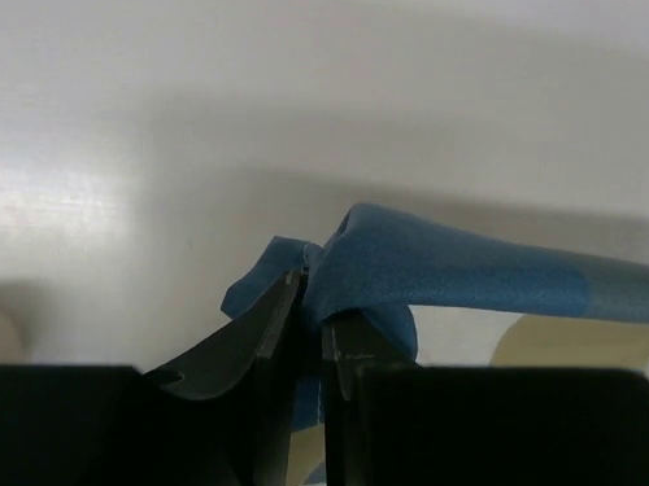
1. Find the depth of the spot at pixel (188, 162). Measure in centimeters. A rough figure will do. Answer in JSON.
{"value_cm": 35}
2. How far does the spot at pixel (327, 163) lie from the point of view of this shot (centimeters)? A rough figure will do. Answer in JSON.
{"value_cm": 38}
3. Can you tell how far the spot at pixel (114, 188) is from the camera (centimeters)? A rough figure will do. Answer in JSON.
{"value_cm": 34}
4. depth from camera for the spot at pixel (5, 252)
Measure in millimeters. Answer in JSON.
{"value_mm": 323}
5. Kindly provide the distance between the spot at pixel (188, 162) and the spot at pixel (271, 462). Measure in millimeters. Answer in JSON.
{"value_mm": 279}
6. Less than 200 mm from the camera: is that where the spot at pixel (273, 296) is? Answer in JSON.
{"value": true}
